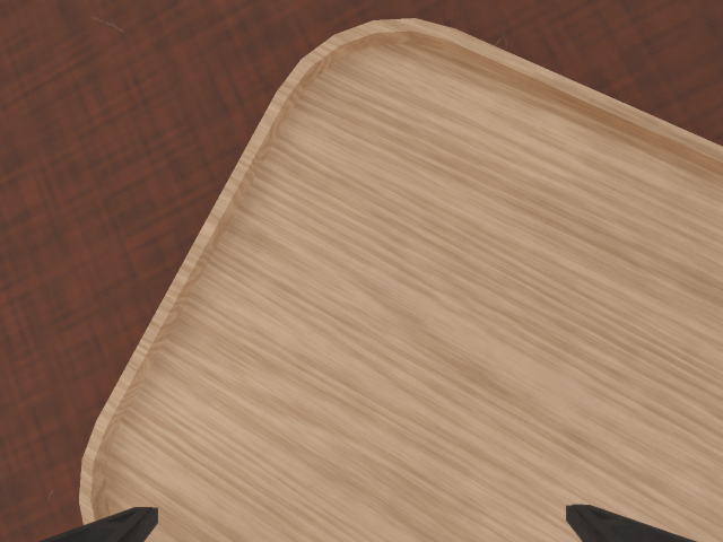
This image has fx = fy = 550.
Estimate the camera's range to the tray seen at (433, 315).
I'd say 7.5 in.
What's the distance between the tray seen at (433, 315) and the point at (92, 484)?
Roughly 5.4 in.
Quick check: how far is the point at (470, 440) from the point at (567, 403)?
My estimate is 1.4 in.
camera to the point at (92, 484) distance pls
The depth is 7.9 in.
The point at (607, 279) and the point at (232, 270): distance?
5.2 in or so.
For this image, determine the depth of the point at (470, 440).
I'd estimate 7.3 in.
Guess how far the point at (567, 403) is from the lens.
It's roughly 7.2 in from the lens.
